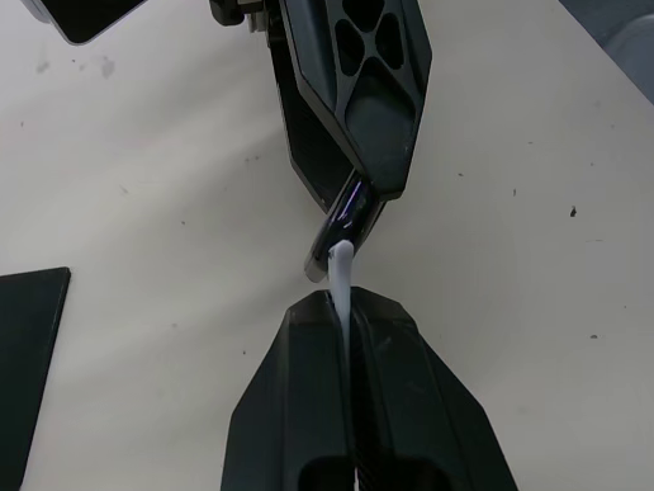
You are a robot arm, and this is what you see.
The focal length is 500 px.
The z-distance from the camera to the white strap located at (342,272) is 9.0 cm.
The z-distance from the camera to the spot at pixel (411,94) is 9.8 cm.
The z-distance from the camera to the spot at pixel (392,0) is 9.7 cm.
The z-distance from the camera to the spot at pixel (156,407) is 18.5 cm.
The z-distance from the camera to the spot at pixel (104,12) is 13.5 cm.
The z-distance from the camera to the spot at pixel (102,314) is 21.3 cm.
